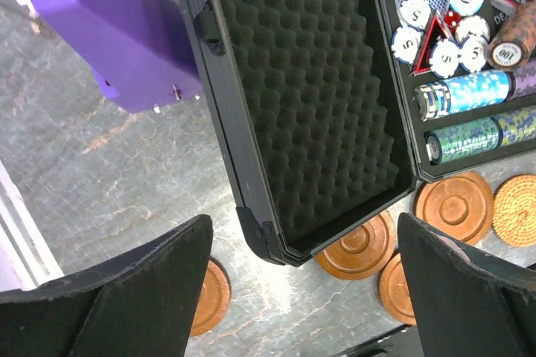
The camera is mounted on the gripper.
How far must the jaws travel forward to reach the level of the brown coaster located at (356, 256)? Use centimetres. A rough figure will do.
10 cm.
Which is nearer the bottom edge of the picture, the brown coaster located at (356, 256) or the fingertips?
The brown coaster located at (356, 256).
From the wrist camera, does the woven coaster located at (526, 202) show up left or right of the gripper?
Right.
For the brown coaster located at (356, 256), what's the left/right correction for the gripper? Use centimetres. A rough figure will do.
7 cm to the right.
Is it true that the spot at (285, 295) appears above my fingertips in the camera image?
No.
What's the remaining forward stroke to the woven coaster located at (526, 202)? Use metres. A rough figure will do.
0.17 m.
